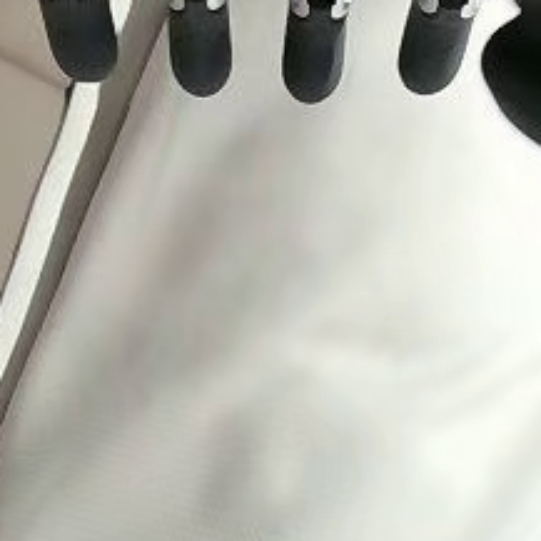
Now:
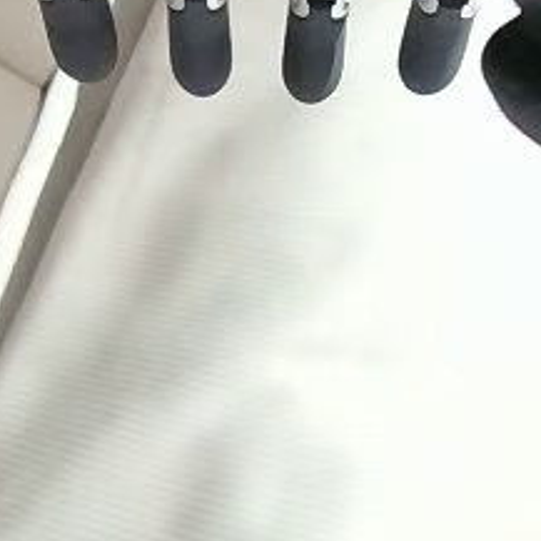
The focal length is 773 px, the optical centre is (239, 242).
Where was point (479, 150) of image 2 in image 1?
[482, 139]
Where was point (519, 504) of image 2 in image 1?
[525, 472]
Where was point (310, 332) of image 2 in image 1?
[324, 316]
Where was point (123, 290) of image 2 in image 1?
[149, 281]
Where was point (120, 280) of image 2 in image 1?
[146, 271]
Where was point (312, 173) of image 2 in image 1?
[323, 166]
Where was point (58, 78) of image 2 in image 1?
[80, 81]
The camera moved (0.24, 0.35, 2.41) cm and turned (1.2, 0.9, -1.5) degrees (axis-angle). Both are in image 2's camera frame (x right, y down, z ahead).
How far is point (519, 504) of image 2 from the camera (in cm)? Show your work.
In image 1: (525, 472)
Lens distortion: small
Corrected for the turn = (525, 472) rotated by (-1.2, -0.9, 1.5) degrees = (507, 496)
Parallax in x = 507 - 519 = -12 px
Pixels from centre = 507 - 239 = 268 px
Depth = (focal length · move right - pixels from centre · move ahead) / parallax = (773 · 0.24 - 268 · 2.41) / (-12) = (185.52 - 645.88) / (-12) = -460.36 / (-12) = 38.4 cm
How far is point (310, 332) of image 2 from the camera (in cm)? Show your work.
In image 1: (324, 316)
Lens distortion: small
Corrected for the turn = (324, 316) rotated by (-1.2, -0.9, 1.5) degrees = (310, 334)
Parallax in y = 334 - 332 = 2 px, too small to triangulate
Depth by eye ≈ 33.8 cm
